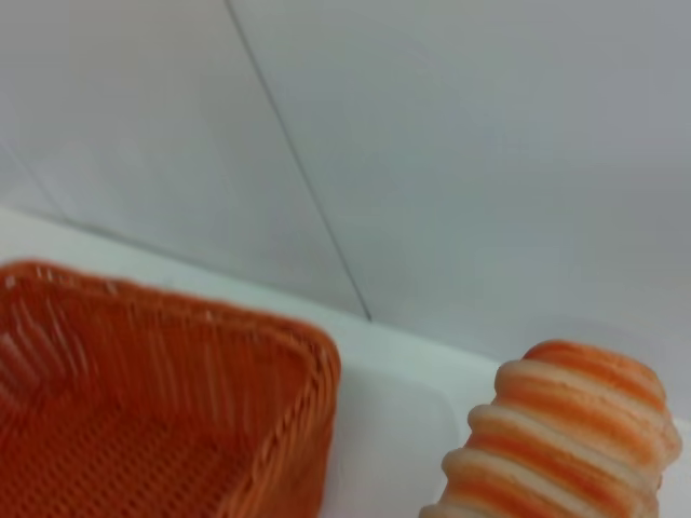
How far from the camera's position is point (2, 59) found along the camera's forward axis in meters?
0.493

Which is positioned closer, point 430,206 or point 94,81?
point 430,206

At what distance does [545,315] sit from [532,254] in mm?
38

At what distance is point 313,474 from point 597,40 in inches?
8.06

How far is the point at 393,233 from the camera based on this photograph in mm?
343

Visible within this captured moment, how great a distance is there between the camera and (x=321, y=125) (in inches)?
12.72

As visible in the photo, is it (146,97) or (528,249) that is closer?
(528,249)

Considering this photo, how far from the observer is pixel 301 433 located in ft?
0.834

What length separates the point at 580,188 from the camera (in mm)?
255

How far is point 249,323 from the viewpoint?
1.055ft

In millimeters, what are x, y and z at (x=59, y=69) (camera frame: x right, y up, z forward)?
(-201, 131, 453)

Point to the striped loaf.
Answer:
(561, 447)

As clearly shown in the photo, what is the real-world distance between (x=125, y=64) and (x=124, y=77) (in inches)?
0.50

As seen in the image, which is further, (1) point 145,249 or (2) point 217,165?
(1) point 145,249

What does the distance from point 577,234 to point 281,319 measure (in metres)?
0.139

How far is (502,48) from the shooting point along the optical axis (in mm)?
236

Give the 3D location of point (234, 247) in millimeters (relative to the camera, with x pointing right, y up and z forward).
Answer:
(-85, 9, 468)

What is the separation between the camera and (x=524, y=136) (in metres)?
0.255
